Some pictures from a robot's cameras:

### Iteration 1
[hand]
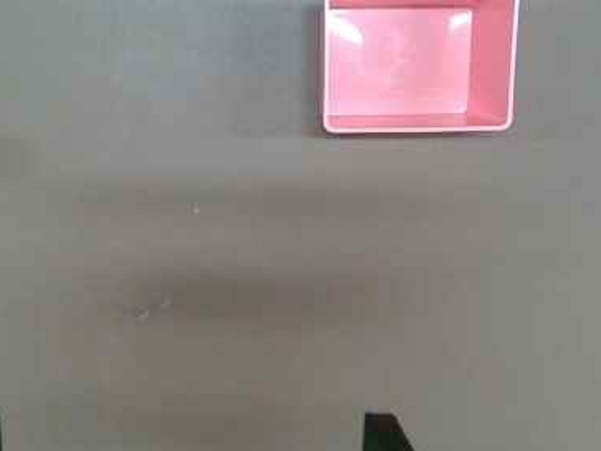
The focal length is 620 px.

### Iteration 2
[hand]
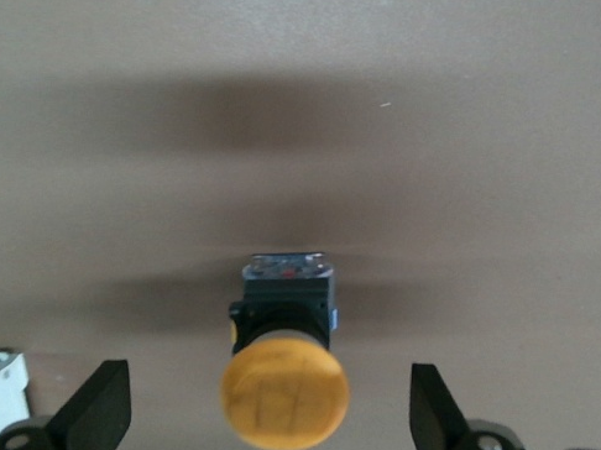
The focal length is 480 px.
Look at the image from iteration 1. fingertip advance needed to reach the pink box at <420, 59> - 38.1 cm
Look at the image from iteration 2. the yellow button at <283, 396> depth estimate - 14.0 cm
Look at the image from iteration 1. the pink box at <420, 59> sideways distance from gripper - 17.8 cm to the right
